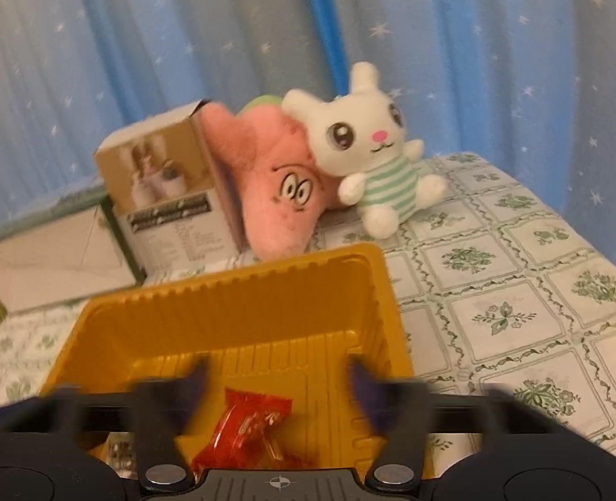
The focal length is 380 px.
Compute the depth of the spot at (285, 291) in camera coordinates. 0.307 metres.
For this image, determine the depth of the spot at (529, 118). 0.592 metres.
Can you tell me which is farther away, the spot at (107, 75) or the spot at (392, 7)? The spot at (107, 75).
Quick check: how far is the spot at (44, 416) from the spot at (285, 291)? 0.244 metres.
please estimate depth for the spot at (44, 416) 0.066 metres.
